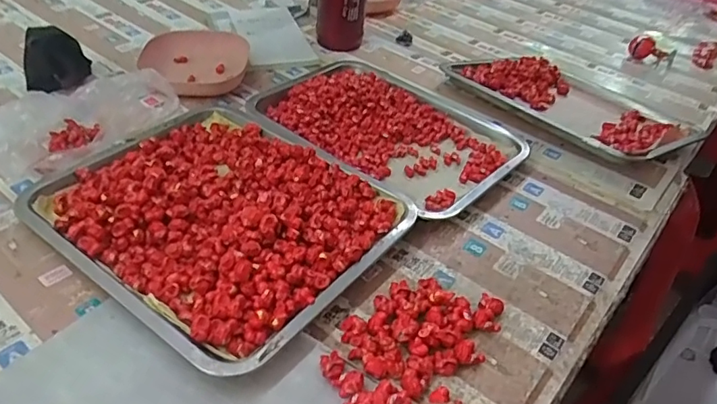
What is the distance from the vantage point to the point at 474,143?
0.66 m

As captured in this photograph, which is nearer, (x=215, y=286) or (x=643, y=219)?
(x=215, y=286)

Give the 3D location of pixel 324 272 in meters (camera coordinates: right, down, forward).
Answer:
(-0.029, 0.060, 0.458)

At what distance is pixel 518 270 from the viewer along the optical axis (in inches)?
20.04

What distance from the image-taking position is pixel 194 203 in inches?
19.90

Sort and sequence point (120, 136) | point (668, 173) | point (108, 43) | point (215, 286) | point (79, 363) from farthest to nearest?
1. point (108, 43)
2. point (668, 173)
3. point (120, 136)
4. point (215, 286)
5. point (79, 363)

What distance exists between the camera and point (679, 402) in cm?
70.3

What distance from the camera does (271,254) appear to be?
1.520 feet

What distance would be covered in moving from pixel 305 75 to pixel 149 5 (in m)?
0.35

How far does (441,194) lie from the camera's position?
0.57 meters

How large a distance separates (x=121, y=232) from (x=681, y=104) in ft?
2.74

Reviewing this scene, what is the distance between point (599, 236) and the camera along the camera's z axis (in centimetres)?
55.5

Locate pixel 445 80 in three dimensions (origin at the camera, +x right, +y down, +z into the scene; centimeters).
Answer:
(12.5, -17.5, 77.3)

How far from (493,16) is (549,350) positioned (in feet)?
2.74

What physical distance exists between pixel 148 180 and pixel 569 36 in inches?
34.33

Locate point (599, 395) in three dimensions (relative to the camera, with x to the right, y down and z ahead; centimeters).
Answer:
(28.5, 22.9, 63.7)

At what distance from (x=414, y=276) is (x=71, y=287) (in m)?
0.29

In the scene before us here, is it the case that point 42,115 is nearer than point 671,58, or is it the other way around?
point 42,115

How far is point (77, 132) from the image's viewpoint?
598 mm

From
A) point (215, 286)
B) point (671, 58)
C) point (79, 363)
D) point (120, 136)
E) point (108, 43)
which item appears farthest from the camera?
point (671, 58)

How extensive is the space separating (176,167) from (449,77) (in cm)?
40.5

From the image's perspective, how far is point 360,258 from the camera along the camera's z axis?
467mm

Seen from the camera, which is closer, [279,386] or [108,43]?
[279,386]
